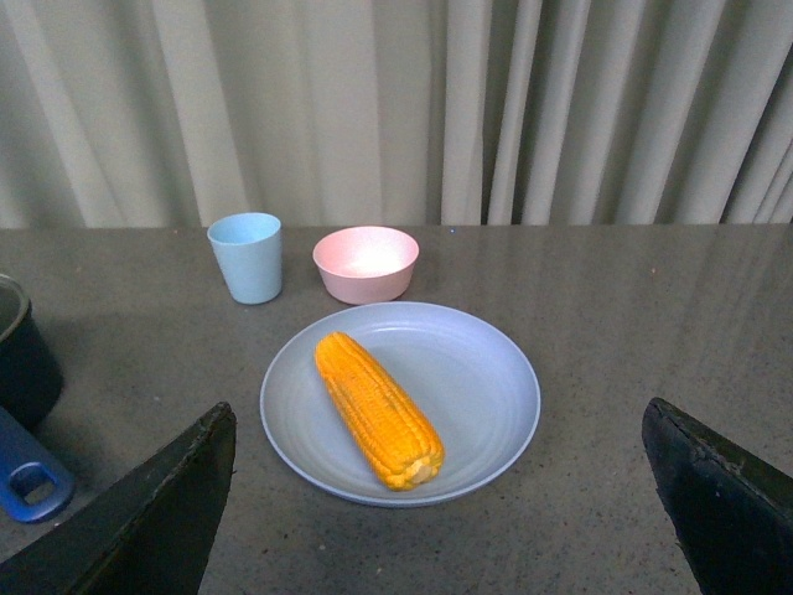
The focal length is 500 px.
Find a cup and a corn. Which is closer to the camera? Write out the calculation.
Cup: at (245, 278), depth: about 53.1 cm
Corn: at (394, 436), depth: about 33.6 cm
Compare the depths: 33.6 < 53.1
Closer: corn
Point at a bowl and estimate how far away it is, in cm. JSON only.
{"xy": [364, 260], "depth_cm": 61.3}
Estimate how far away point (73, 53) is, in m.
0.592
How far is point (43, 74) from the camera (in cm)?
60.4
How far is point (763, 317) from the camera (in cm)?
53.0
